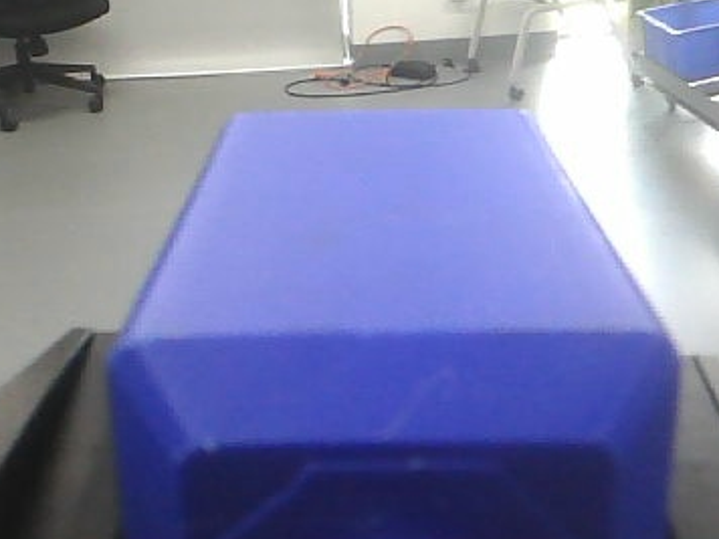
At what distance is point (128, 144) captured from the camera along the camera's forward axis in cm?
329.9

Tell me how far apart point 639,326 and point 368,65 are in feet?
12.866

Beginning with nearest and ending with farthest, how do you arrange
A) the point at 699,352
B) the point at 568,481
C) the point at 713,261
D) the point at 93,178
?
the point at 568,481, the point at 699,352, the point at 713,261, the point at 93,178

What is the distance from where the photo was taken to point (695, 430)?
0.093 metres

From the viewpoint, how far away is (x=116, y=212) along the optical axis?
2.802 meters

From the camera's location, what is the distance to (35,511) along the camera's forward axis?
0.087m

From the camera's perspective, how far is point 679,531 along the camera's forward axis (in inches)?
3.16

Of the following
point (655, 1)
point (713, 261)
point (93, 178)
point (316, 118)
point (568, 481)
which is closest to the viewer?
point (568, 481)

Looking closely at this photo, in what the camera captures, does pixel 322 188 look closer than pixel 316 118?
Yes

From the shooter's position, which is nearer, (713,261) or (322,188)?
(322,188)

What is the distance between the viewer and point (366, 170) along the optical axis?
103mm

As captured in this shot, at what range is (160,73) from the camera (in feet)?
12.980

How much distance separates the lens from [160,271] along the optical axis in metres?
0.087

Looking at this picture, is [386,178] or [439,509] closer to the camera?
[439,509]

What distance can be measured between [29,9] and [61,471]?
12.114 feet

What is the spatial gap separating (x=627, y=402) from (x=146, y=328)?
0.119 ft

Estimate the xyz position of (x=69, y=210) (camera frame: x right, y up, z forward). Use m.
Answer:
(-0.823, 0.168, 2.835)

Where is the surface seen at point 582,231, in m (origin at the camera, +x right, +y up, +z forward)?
(0.020, 0.004, 0.091)

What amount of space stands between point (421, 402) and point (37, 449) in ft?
0.132

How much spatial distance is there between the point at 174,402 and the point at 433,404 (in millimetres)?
18

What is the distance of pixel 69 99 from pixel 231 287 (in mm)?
3898

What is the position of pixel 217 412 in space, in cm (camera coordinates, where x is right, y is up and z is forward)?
(-1.0, -1.0, 7.0)

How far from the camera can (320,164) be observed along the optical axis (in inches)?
4.13
